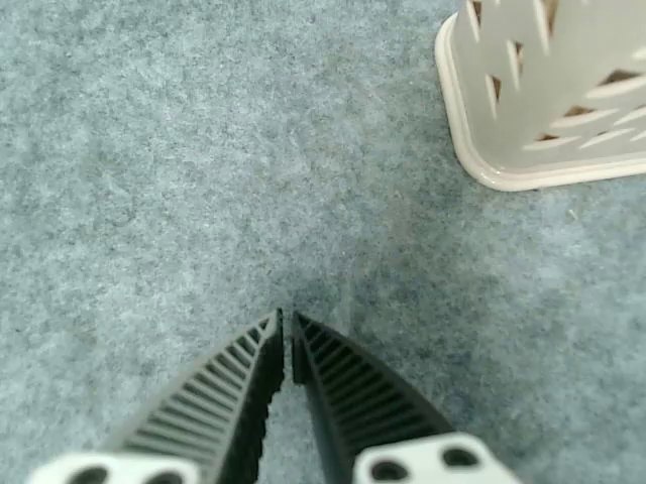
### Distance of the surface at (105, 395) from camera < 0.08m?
nope

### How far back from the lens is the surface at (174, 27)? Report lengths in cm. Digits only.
15.4

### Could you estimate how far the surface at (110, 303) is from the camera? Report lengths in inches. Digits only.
5.6

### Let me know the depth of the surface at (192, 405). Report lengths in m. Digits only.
0.092

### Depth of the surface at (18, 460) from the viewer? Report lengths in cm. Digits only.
13.5

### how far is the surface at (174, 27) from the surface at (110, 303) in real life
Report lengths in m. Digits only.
0.092

